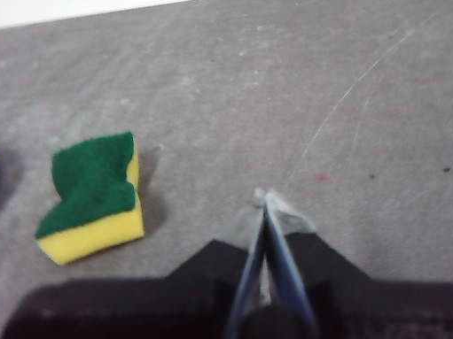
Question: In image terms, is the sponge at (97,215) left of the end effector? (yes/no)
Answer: yes

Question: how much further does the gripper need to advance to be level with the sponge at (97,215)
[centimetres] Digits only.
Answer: 11.1

